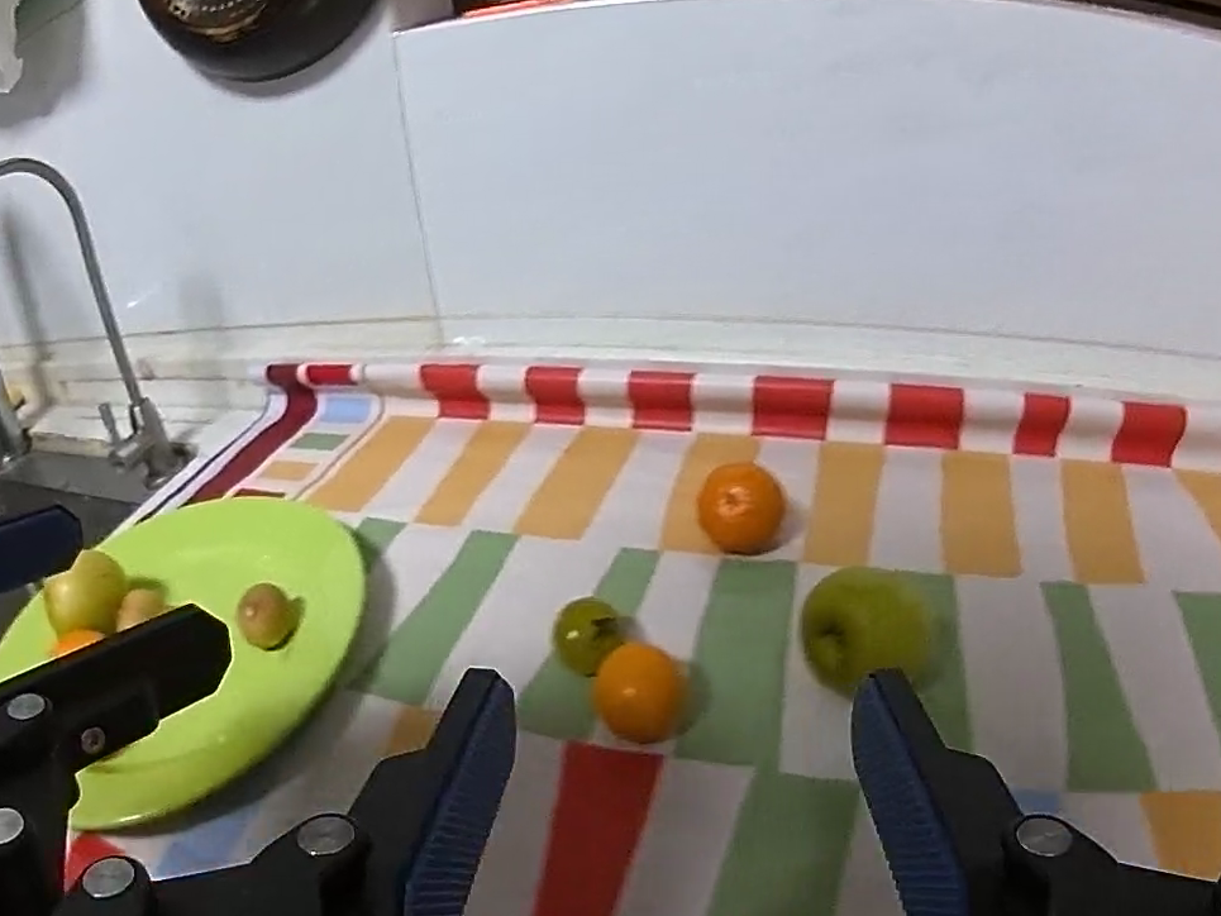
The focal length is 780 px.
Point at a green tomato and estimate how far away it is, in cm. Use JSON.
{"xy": [591, 629], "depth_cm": 29.0}
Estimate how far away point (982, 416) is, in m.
0.40
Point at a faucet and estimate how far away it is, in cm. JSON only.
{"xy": [141, 445], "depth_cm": 46.0}
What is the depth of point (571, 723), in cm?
28.0
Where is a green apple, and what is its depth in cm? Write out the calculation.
Pixel: (864, 623)
Endpoints: (803, 644), (928, 612)
Span in pixels = sqrt((928 - 803)^2 + (644 - 612)^2) = 129 px
Actual span ≈ 4.6 cm
Depth = focal length * actual span / span in pixels = 780 * 4.6 / 129 = 27.8 cm
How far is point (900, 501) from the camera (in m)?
0.39
